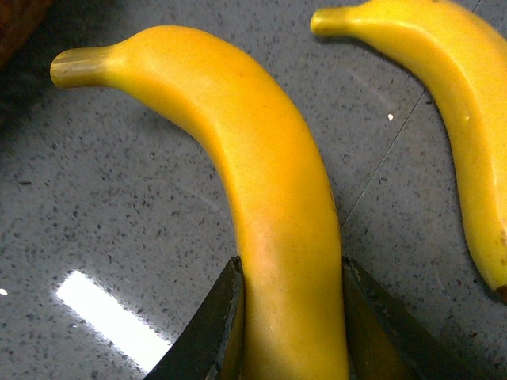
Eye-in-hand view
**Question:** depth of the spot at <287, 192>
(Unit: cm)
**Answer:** 9.0 centimetres

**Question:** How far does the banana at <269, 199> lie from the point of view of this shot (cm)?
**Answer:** 9.0 centimetres

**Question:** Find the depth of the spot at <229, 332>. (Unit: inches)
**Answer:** 2.6 inches

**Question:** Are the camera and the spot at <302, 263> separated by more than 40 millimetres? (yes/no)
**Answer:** yes

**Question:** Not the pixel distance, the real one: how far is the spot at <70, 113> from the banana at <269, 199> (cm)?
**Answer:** 15.3 centimetres

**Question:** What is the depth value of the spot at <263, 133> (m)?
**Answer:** 0.095 metres

